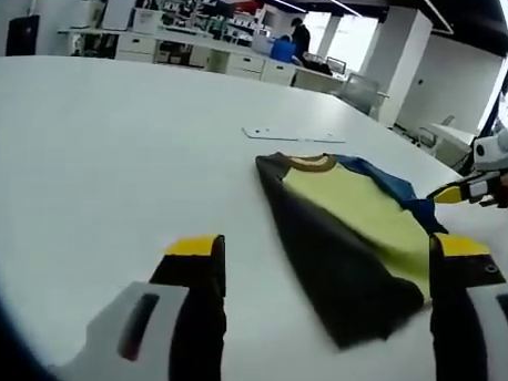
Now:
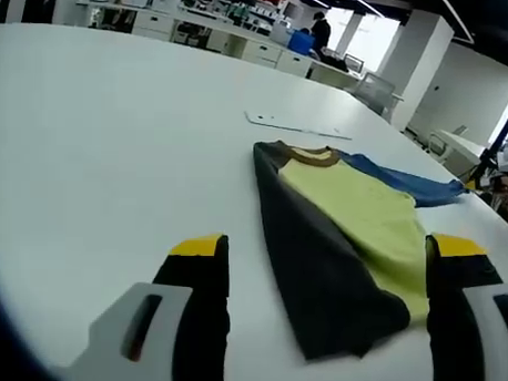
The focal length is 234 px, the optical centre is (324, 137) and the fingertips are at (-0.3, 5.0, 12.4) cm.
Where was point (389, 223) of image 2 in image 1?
[392, 217]
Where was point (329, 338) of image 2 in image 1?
[354, 324]
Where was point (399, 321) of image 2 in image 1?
[415, 303]
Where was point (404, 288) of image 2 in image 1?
[415, 275]
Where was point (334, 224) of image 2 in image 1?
[340, 222]
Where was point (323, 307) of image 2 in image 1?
[344, 296]
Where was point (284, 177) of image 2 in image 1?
[288, 185]
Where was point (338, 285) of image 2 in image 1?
[355, 275]
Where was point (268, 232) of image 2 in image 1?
[282, 234]
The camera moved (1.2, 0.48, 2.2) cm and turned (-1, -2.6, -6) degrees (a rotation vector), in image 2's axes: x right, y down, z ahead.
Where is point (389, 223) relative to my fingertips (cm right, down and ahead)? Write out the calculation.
Match in image 1: (392, 217)
Lens distortion: small
With the camera's turn undone = (392, 217) rotated by (1, 2.6, 6) degrees = (395, 221)
Disparity in x = 395 - 389 = 6 px, too small to triangulate
Depth ≈ 32.5 cm
Right of the camera ≈ 9.8 cm
Down from the camera ≈ 12.8 cm
Offset = (right, down, depth) - fingertips = (9.8, 12.8, 32.5) - (-0.3, 5.0, 12.4) = (10.1, 7.8, 20.1) cm
Would the fingertips close on that exact spot? no
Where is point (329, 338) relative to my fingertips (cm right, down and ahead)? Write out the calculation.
Match in image 1: (354, 324)
Lens distortion: too large to triangulate
Depth ≈ 14.0 cm
Right of the camera ≈ 0.4 cm
Down from the camera ≈ 16.6 cm
Offset = (right, down, depth) - fingertips = (0.4, 16.6, 14.0) - (-0.3, 5.0, 12.4) = (0.7, 11.6, 1.6) cm
Would the fingertips close on that exact spot? no
